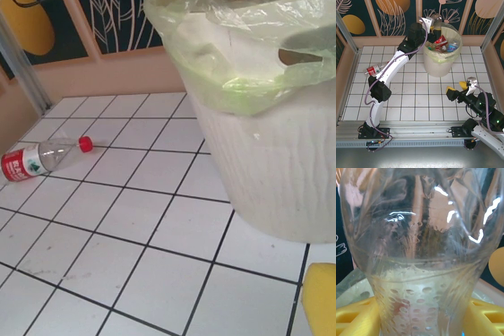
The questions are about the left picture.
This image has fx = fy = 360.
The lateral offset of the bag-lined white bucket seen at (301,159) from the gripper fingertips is 16 centimetres right.
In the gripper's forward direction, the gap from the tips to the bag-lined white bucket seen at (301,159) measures 22 centimetres.
